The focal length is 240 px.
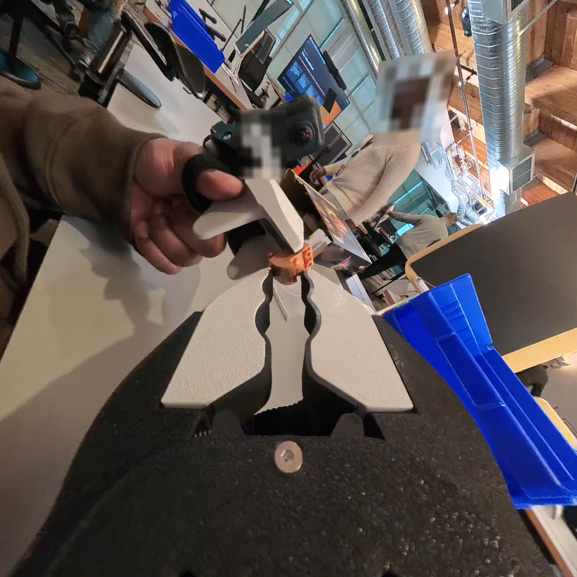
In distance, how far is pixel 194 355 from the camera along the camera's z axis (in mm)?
76

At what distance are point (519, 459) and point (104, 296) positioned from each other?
0.362m

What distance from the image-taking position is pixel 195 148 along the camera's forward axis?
6.87 inches

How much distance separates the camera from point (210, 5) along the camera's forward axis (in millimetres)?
4236

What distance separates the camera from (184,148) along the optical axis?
6.88 inches

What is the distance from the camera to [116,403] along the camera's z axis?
0.063m

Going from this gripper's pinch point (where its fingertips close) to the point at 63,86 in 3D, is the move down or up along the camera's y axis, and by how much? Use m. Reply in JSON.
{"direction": "up", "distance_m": 1.247}

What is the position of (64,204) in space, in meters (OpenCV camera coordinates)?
(-0.191, -0.071, 0.206)

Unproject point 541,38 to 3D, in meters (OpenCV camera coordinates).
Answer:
(2.974, -2.931, 2.840)

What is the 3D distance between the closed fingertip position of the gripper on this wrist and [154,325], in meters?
0.142

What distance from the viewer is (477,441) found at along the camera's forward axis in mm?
57

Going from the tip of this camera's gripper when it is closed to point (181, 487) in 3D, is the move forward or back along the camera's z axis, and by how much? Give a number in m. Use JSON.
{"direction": "back", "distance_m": 0.099}

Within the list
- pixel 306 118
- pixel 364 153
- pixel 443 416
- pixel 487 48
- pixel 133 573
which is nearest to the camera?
pixel 133 573

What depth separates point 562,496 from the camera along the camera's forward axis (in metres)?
0.176

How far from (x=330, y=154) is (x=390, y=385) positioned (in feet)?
7.620

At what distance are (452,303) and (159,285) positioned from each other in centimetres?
36.9

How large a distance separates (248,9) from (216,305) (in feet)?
21.950

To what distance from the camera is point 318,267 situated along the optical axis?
61.2cm

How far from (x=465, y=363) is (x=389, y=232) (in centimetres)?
433.7

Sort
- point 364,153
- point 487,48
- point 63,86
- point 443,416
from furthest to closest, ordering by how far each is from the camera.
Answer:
point 487,48 > point 63,86 > point 364,153 > point 443,416

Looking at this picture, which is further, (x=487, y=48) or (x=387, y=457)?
(x=487, y=48)

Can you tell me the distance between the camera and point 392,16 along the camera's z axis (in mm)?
4150

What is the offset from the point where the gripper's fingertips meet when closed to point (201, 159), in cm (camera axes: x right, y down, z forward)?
(-5.3, -7.1, 0.5)

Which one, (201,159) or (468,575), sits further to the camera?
(201,159)

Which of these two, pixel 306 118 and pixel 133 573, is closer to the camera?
pixel 133 573

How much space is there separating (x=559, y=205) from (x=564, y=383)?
653.8 cm

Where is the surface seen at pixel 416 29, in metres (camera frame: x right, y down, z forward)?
(2.028, -4.082, 3.822)
